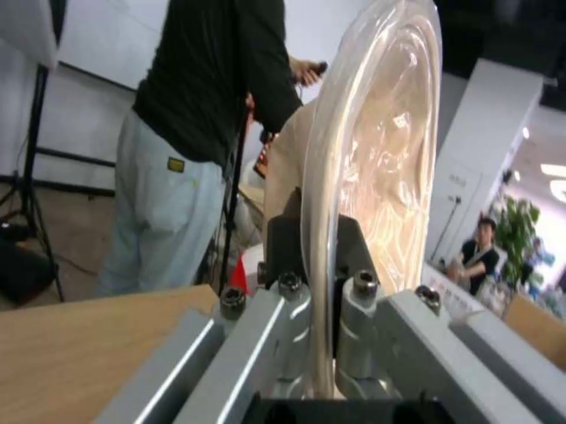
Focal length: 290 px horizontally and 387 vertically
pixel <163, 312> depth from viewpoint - 61.0 centimetres.
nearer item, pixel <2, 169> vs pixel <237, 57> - Pixel <237, 57>.
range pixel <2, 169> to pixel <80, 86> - 71.0 centimetres.
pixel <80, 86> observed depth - 218.7 centimetres.
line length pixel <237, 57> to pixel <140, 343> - 65.8 centimetres.
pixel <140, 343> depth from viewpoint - 52.0 centimetres.
